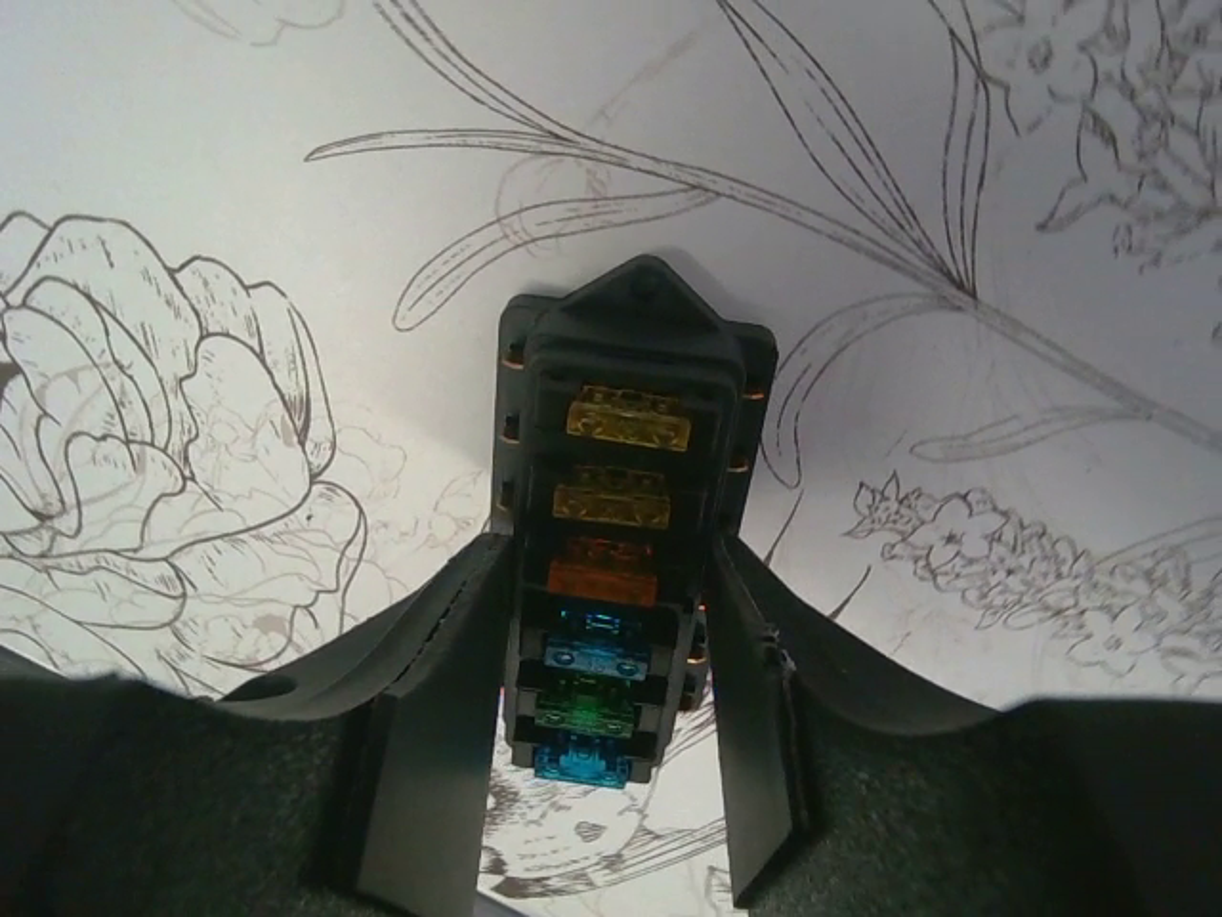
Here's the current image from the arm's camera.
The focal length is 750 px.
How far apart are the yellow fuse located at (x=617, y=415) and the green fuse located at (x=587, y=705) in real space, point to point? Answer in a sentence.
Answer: The distance separating the yellow fuse located at (x=617, y=415) and the green fuse located at (x=587, y=705) is roughly 6cm.
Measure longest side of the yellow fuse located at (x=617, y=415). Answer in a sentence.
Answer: The overall length of the yellow fuse located at (x=617, y=415) works out to 2cm.
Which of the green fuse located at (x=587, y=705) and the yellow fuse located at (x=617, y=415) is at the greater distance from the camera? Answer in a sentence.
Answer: Of the pair the green fuse located at (x=587, y=705) and the yellow fuse located at (x=617, y=415), the one farther out is the green fuse.
